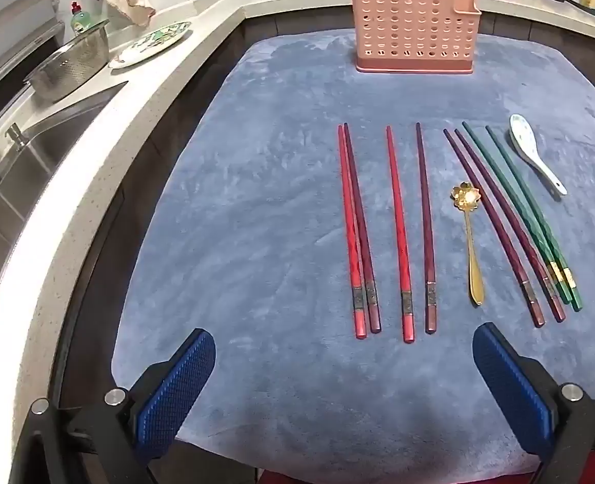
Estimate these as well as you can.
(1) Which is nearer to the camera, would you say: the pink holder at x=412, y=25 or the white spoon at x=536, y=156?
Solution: The white spoon, it seems.
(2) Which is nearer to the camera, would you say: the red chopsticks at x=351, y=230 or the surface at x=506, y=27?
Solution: The red chopsticks at x=351, y=230, it seems.
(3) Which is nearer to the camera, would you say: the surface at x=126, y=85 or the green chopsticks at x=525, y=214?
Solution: The green chopsticks at x=525, y=214, it seems.
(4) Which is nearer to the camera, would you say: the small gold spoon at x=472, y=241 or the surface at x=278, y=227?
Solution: The small gold spoon at x=472, y=241, it seems.
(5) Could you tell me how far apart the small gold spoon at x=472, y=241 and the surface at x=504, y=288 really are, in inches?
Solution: About 2.0 inches apart.
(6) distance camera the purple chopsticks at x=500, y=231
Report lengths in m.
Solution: About 0.234 metres from the camera.
